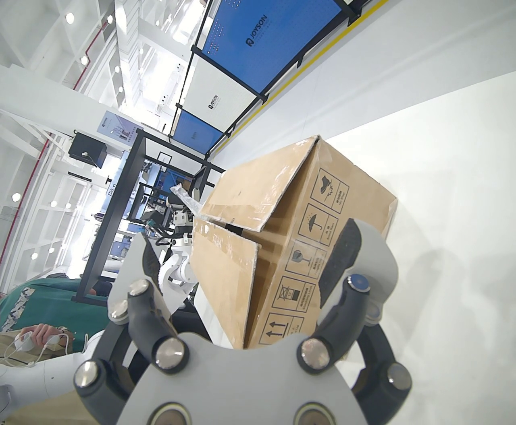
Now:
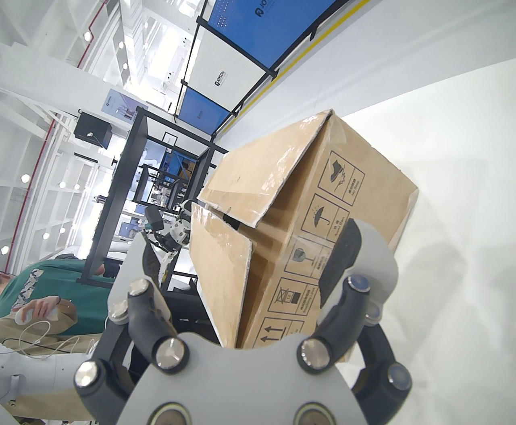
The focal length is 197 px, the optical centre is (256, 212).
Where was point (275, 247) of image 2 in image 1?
[276, 250]
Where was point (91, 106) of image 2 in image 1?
[87, 127]
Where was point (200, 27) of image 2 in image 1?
[195, 55]
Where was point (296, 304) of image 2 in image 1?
[296, 300]
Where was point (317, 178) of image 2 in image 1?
[310, 191]
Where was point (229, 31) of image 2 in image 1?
[222, 58]
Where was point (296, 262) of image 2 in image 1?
[294, 262]
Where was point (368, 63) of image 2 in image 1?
[351, 88]
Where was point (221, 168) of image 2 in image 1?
[221, 185]
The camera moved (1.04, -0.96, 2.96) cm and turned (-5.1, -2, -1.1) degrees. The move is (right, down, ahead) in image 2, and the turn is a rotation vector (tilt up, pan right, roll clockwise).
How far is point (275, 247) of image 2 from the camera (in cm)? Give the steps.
Match in image 1: (276, 250)
Lens distortion: small
Without the rotation = (276, 250) rotated by (5.1, 2, 1.1) degrees = (282, 233)
Disparity in y = 233 - 247 = -14 px
Pixels from centre = 233 - 212 = 21 px
Depth = (focal length * move down - pixels from centre * move ahead) / disparity = (197 * (-0.96) - 21 * 2.96) / (-14) = (-189.12 - 62.16) / (-14) = -251.28 / (-14) = 17.9 cm
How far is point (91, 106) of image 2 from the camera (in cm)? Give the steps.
Match in image 1: (87, 127)
Lens distortion: too large to triangulate
Depth: about 268.5 cm
